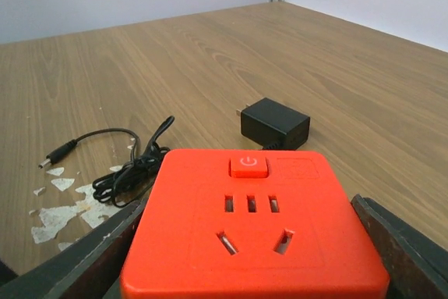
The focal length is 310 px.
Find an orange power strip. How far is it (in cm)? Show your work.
Pixel: (238, 224)
Edges: (139, 224), (361, 224)
Size in the image = 361 - 139 = 222 px
Actual size ≈ 5.8 cm
Depth = focal length · actual size / size in the image = 310 · 5.8 / 222 = 8.1 cm
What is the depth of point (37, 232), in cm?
18.7
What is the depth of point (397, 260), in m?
0.064
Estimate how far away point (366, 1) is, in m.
0.552
